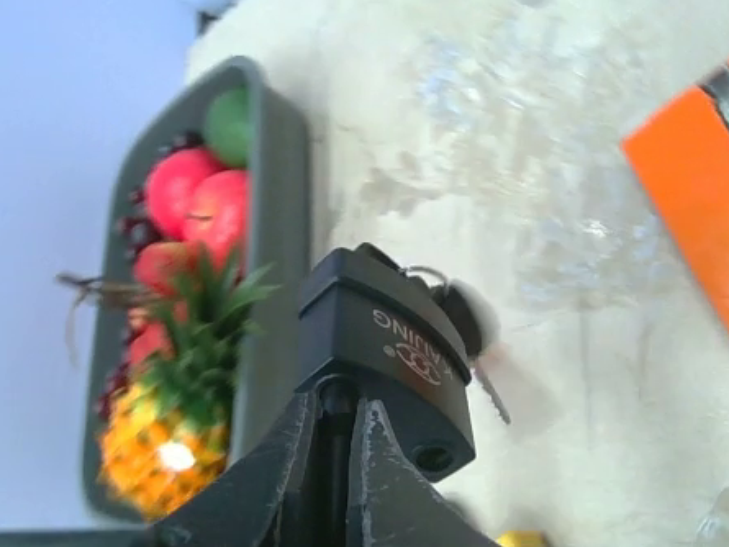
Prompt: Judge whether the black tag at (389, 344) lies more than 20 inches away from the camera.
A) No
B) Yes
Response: A

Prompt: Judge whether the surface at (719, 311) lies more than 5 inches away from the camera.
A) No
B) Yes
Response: B

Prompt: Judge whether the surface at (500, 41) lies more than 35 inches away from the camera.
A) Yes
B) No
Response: B

